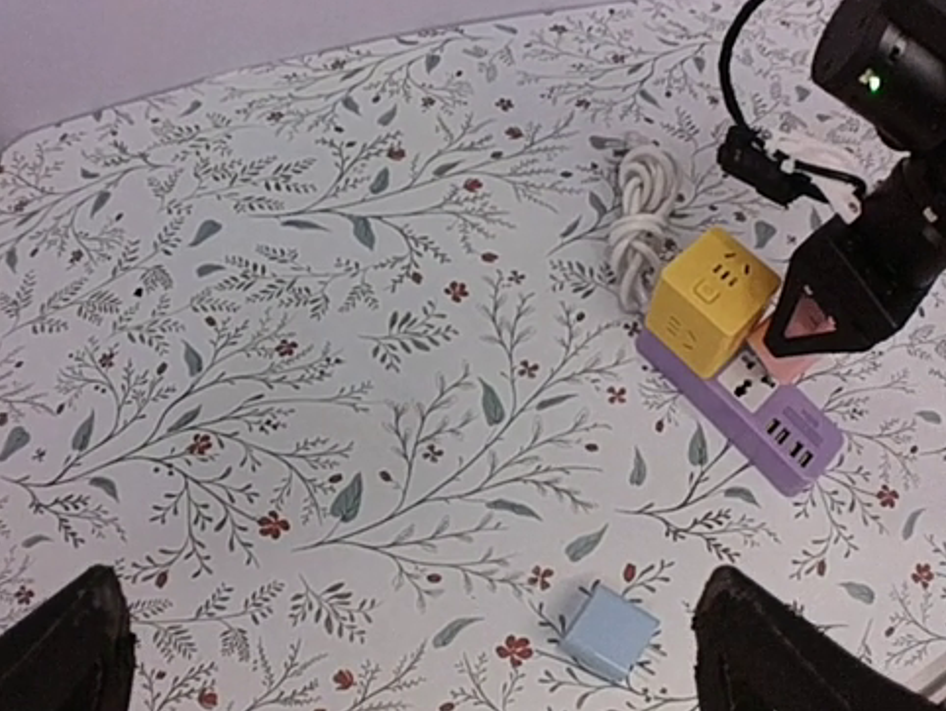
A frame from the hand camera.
Query: Viewed upside down, would the yellow plug look lower in the photo than the purple power strip?
[A] yes
[B] no
Result: A
Query: If you had to point to where the yellow plug is, would you point left or right of centre?
[A] right
[B] left
Result: A
Query: Using top-left origin pixel coordinates, which of the yellow plug or the purple power strip has the maximum vertical coordinate?
[A] the purple power strip
[B] the yellow plug
Result: A
Query: If you counted objects on each side of the photo's vertical midline, which side's count, left or right, would include the yellow plug?
[A] left
[B] right
Result: B
Query: Imagine wiping the image blank with a sideways stroke beginning at the right border. Does the purple power strip vanish ahead of the centre point?
[A] no
[B] yes
Result: B
